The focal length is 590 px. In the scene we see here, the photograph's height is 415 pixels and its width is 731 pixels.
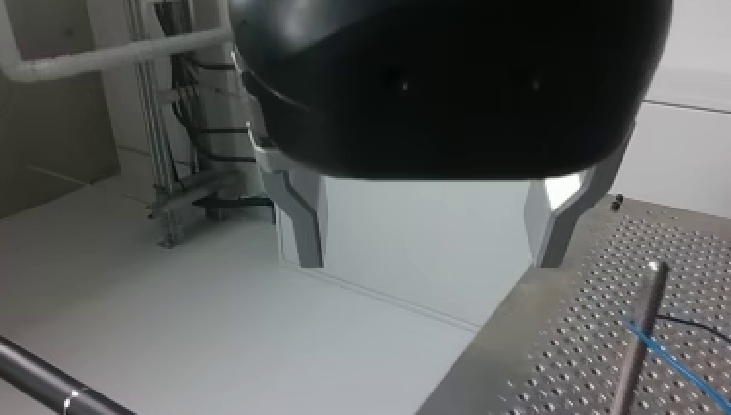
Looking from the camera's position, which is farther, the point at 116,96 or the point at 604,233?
the point at 116,96

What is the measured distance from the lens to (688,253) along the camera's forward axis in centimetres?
65.5

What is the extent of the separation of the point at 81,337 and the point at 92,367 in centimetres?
14.4

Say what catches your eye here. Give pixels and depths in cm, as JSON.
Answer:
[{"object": "upright post", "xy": [638, 353], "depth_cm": 34.8}]

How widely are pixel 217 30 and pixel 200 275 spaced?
0.78 meters

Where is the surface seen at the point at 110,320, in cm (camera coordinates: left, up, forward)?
(72.0, -31.9, 170.4)

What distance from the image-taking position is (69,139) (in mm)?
2539

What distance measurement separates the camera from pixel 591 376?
1.543ft

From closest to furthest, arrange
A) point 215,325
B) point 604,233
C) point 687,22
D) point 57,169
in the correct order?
point 604,233 < point 687,22 < point 215,325 < point 57,169

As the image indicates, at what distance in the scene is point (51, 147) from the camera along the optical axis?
248.7cm

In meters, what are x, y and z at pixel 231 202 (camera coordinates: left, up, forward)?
(0.486, 0.017, 2.177)

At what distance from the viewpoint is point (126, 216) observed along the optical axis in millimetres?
2319

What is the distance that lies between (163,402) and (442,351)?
69.6cm

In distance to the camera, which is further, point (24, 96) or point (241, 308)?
point (24, 96)

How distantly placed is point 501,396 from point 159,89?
5.731 feet

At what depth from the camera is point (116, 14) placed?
2.42 metres

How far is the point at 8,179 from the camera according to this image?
2369mm

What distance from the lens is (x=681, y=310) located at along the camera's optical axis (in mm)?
554
